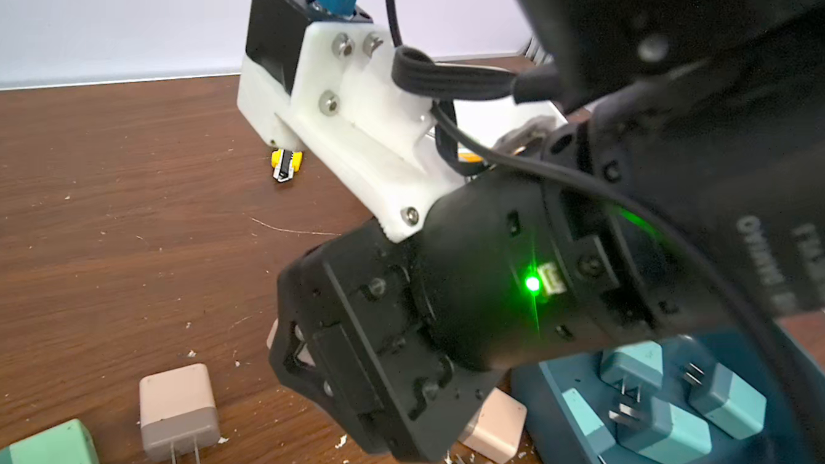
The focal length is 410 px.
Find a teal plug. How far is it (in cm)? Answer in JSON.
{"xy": [662, 432], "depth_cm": 29.2}
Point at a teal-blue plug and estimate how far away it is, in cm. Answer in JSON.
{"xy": [724, 396], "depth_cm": 33.5}
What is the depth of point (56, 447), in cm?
22.8
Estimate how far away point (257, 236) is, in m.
0.38
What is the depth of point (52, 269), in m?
0.32
